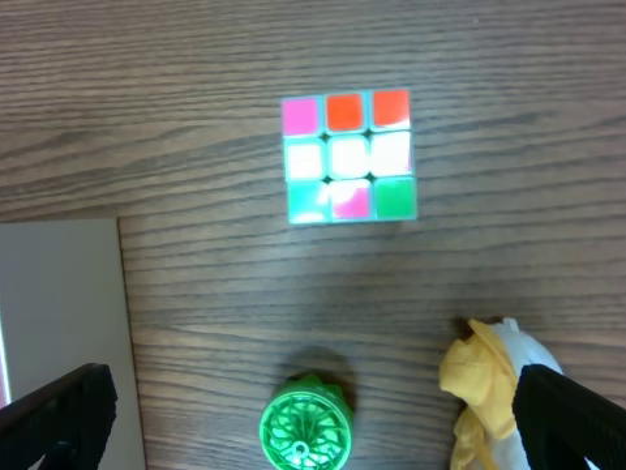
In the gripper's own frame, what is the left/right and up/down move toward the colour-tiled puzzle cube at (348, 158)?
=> Shift 0.017 m to the right and 0.025 m up.
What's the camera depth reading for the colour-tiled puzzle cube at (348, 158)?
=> Its depth is about 0.180 m.
